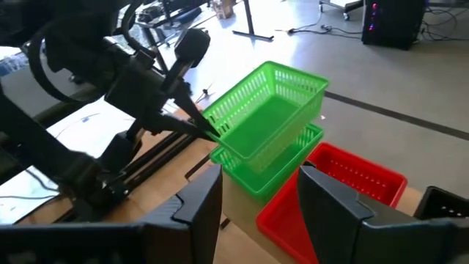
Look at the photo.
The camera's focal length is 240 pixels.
Centering the claw on the black basket @ (442, 204) means moving it 9 inches right and 4 inches down.
To center on the red basket @ (375, 180), the arm must translate right.
The green basket @ (259, 116) has a depth from the camera of 15 inches.
In the pointing direction, the distance still to close between the jaws and the red basket @ (375, 180) is 7 inches.
The distance between the camera and the black basket @ (442, 204) comes out to 10 inches.
